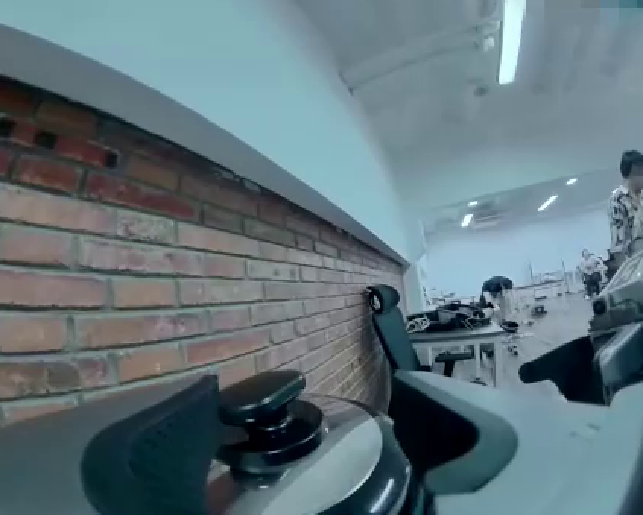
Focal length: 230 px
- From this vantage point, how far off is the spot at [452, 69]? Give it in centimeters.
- Looks like 177.0 cm.
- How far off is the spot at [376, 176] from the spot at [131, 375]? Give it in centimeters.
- Approximately 179.5 cm.
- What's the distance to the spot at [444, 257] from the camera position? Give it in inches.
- Maybe 222.6 in.
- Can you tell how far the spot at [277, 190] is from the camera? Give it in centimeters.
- Close to 63.5 cm.
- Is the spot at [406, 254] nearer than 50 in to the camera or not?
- nope
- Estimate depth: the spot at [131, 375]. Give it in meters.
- About 0.263 m.
